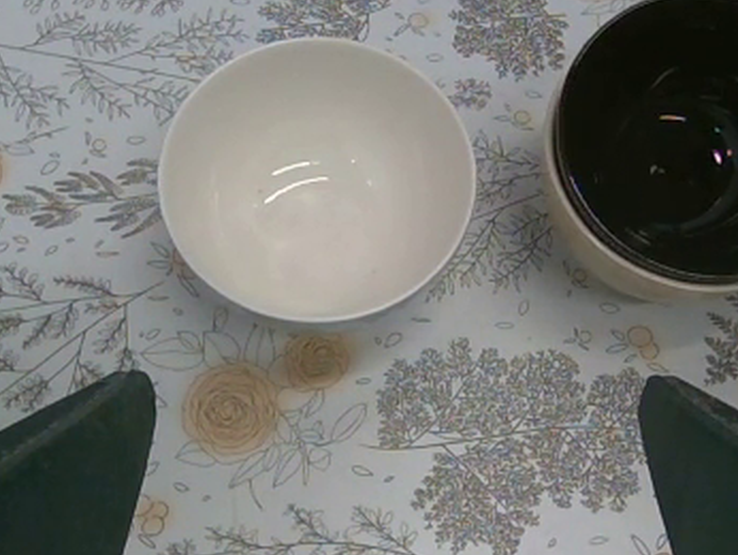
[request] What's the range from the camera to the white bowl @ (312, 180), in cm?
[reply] 36.1
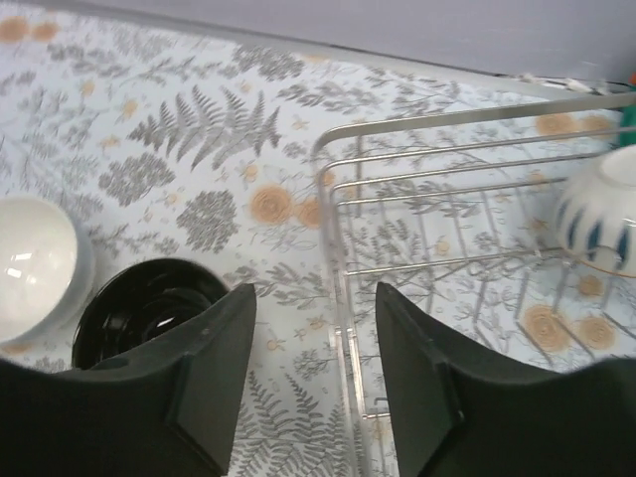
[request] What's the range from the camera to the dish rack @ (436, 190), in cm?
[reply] 36.6
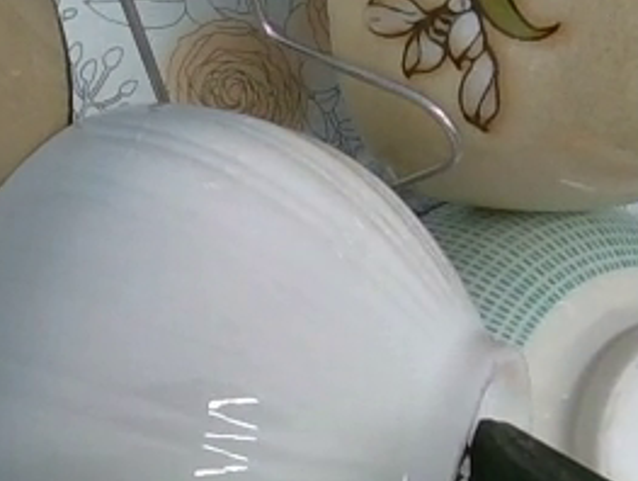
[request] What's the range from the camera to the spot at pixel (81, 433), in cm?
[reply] 10.5
